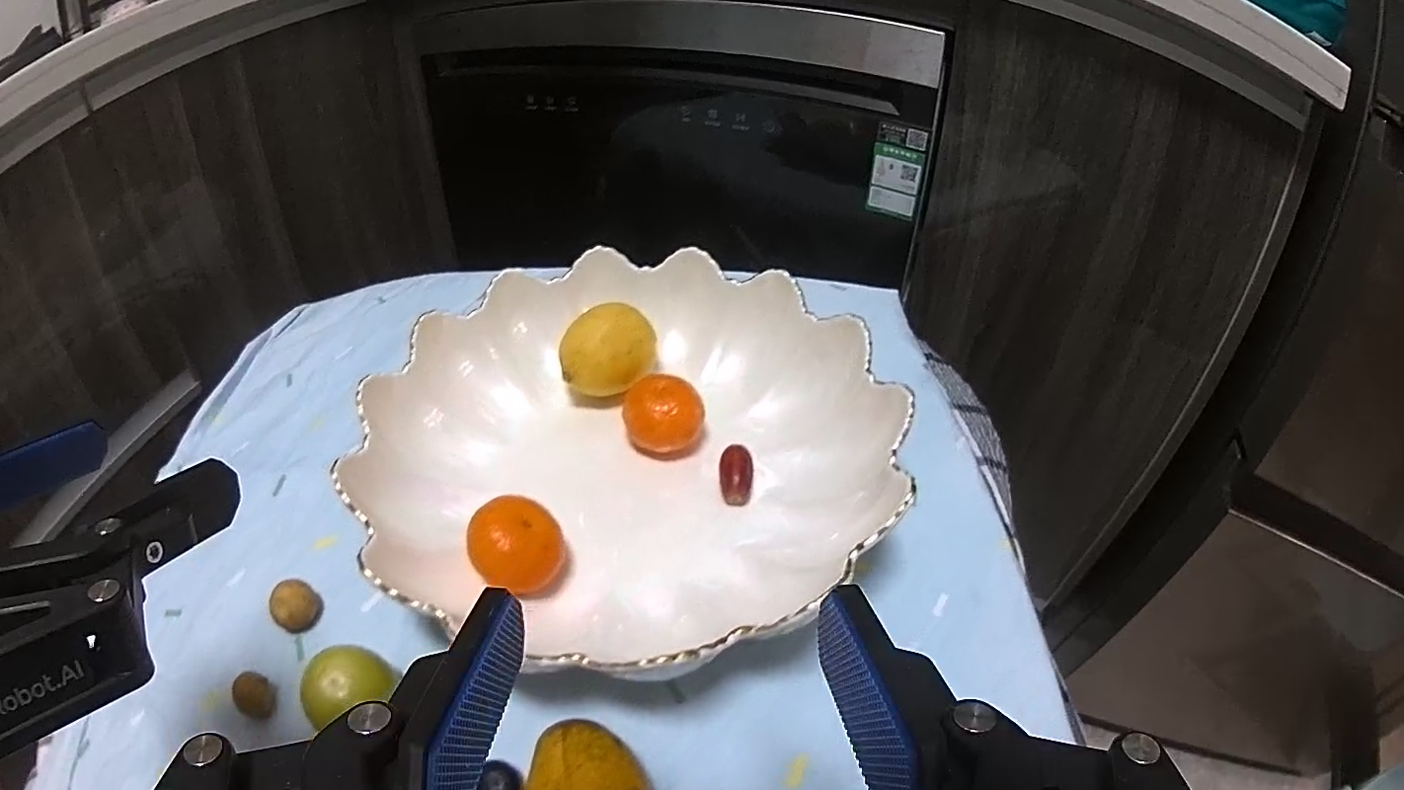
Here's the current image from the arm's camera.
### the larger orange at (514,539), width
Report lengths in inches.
1.6 inches

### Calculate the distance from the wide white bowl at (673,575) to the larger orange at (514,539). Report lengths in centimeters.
7.8 centimeters

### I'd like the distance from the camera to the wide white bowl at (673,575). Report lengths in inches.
11.3 inches

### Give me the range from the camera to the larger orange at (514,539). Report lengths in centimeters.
25.8 centimeters

